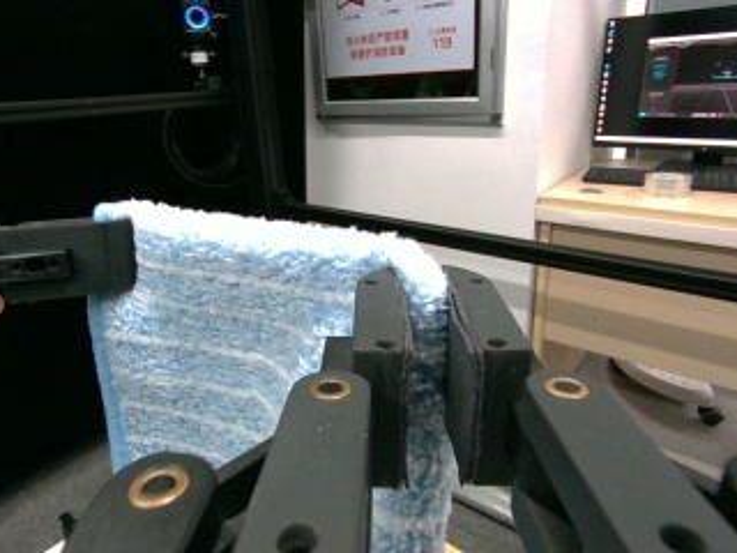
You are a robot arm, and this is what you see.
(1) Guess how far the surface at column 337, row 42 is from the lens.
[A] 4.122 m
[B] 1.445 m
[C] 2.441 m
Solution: [B]
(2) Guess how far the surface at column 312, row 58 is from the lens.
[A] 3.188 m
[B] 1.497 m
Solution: [B]
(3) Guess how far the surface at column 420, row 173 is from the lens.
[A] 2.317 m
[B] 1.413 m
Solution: [B]
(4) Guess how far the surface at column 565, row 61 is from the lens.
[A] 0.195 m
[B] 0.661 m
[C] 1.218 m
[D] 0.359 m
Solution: [C]
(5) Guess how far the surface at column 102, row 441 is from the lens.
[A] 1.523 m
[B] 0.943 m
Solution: [A]
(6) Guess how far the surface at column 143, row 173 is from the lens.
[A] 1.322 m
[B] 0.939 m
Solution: [A]
